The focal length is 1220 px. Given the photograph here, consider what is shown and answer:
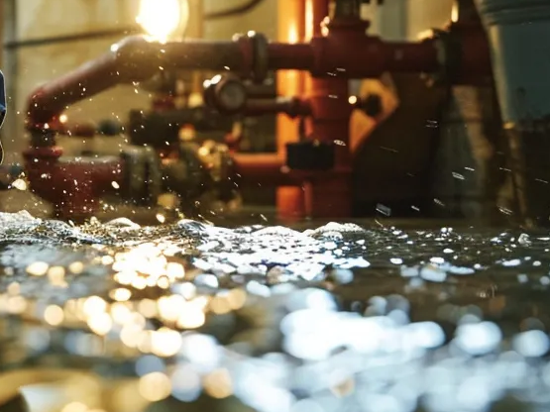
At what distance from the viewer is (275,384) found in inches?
20.0

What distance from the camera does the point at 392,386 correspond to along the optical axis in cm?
51

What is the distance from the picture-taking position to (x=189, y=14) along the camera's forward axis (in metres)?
3.62

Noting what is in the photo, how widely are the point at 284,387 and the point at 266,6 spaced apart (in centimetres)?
354

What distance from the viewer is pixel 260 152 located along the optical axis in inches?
147

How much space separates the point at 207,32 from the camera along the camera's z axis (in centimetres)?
407

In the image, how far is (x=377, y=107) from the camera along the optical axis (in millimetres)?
2715

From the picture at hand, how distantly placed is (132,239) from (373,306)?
56 centimetres

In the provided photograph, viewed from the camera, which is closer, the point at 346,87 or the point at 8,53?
the point at 346,87

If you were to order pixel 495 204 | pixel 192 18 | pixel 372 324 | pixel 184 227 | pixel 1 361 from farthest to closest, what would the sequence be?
pixel 192 18 > pixel 495 204 > pixel 184 227 > pixel 372 324 > pixel 1 361

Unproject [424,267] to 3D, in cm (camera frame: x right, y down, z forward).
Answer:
(11, 5, 98)

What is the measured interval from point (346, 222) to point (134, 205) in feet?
2.47

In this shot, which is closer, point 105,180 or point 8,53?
point 105,180

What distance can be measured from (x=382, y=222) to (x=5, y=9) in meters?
2.62

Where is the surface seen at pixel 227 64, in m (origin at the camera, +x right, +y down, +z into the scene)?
(-0.09, -0.27, 2.34)

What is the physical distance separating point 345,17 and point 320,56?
0.36 ft

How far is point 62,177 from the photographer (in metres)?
2.53

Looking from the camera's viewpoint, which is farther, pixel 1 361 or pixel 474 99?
pixel 474 99

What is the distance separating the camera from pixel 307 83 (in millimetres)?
2913

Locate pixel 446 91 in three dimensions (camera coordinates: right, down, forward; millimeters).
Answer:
(351, -238, 2603)

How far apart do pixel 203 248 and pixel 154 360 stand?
0.58 metres

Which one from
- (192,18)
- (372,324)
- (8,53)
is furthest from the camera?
(8,53)

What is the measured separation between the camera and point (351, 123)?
2788 millimetres
